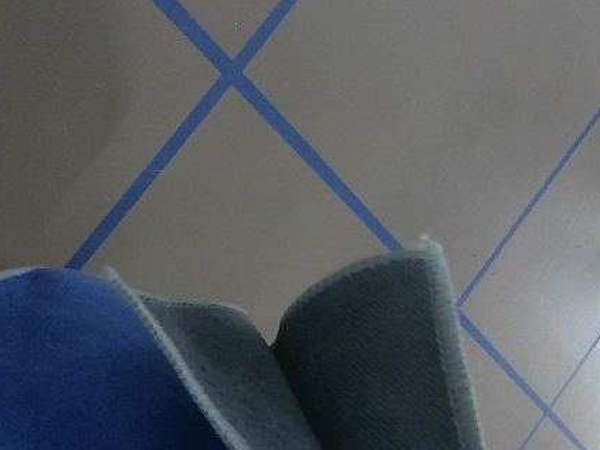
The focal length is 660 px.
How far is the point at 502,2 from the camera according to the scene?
20.42 inches

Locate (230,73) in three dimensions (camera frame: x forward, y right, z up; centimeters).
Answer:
(38.4, -4.1, 9.0)

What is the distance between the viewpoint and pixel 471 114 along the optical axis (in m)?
0.555

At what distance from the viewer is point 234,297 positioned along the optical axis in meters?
0.466

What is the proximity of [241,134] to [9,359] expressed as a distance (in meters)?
0.198

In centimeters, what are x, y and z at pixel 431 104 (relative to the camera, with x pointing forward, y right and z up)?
(51.7, 10.3, 9.5)

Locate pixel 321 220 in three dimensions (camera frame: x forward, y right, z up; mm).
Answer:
(491, 16, 3)

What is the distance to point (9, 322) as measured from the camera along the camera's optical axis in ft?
0.918

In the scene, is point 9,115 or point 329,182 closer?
point 9,115

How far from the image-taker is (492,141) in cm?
59.2

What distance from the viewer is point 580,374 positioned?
995 millimetres

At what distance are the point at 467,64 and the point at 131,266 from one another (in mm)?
307

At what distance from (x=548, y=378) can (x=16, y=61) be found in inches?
32.43

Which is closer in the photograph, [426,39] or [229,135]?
[229,135]

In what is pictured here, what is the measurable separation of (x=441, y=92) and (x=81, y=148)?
29.3cm

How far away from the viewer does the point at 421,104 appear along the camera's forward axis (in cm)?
50.8

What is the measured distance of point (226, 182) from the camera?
417 millimetres

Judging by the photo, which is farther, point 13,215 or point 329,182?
point 329,182

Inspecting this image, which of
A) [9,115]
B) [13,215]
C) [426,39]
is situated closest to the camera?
[9,115]

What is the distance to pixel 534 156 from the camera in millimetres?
649

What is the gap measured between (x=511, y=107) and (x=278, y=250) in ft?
0.863

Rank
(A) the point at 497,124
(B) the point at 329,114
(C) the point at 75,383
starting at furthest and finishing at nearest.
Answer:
(A) the point at 497,124, (B) the point at 329,114, (C) the point at 75,383

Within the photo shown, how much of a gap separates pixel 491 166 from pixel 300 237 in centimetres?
22.4
